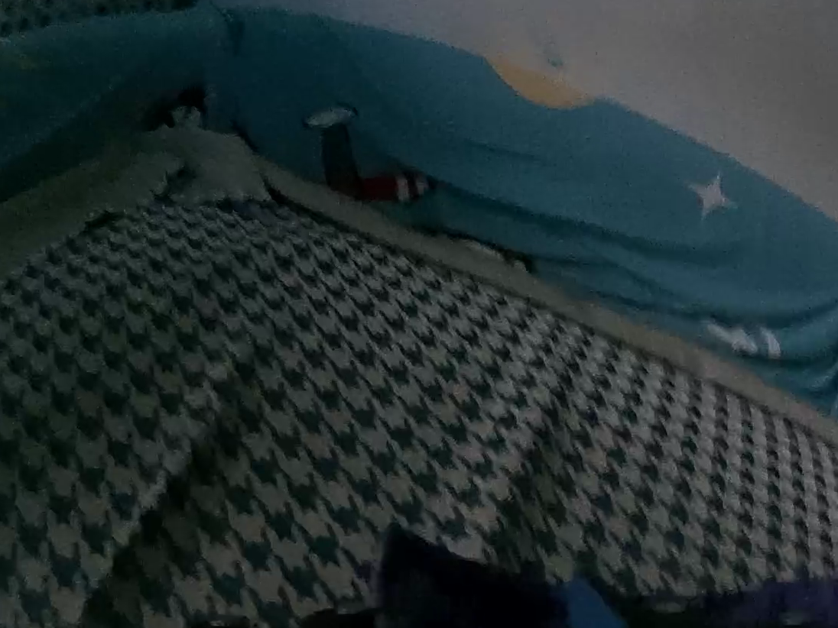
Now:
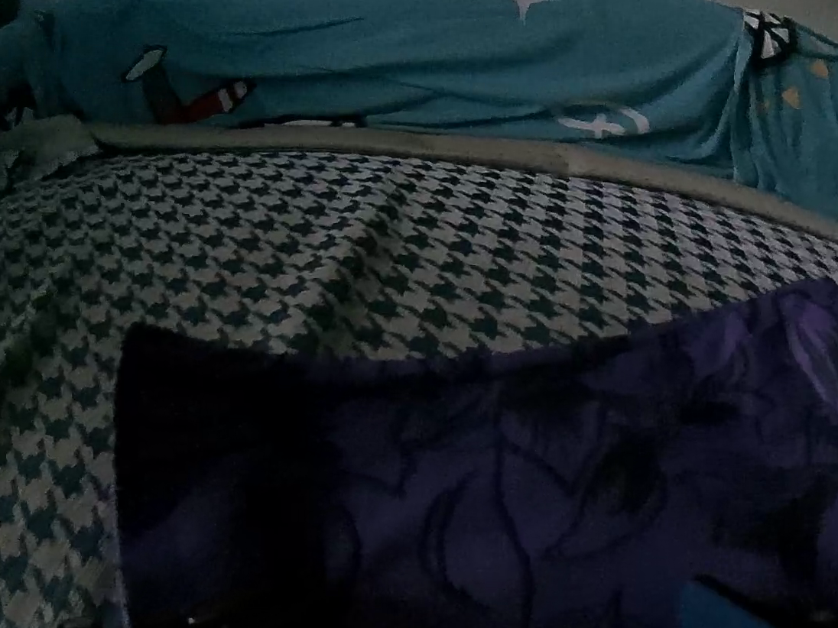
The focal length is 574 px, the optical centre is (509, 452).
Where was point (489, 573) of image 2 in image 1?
out of view
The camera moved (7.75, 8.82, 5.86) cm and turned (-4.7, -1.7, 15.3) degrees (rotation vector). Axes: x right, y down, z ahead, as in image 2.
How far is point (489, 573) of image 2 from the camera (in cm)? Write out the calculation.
Same point in image 1: out of view, so can't triangulate
Estimated depth ~ 16.4 cm
